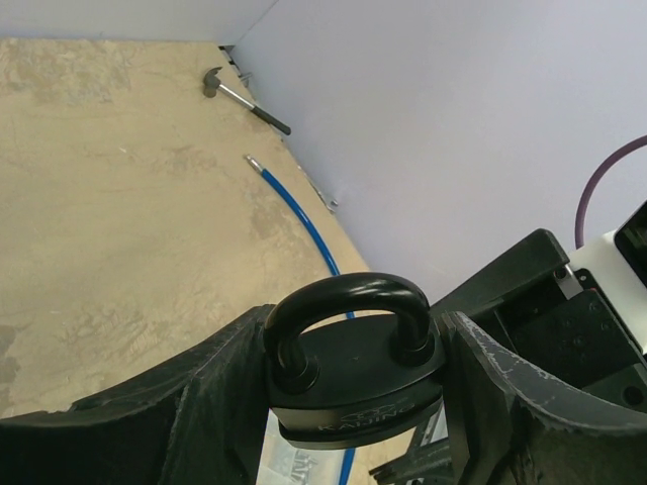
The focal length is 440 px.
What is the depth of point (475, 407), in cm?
9.2
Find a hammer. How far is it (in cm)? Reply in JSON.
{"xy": [213, 86], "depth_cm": 65.4}
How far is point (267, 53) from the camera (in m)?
0.77
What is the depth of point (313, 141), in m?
0.80
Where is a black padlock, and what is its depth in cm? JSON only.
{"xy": [353, 384], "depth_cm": 11.5}
